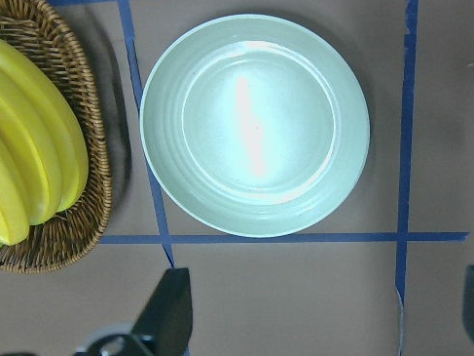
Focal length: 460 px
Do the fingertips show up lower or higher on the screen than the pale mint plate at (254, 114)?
lower

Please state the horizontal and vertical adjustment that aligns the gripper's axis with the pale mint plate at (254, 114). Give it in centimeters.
5.1 centimetres to the left, then 3.3 centimetres up

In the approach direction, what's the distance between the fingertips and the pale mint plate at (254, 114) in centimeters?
25.2 centimetres

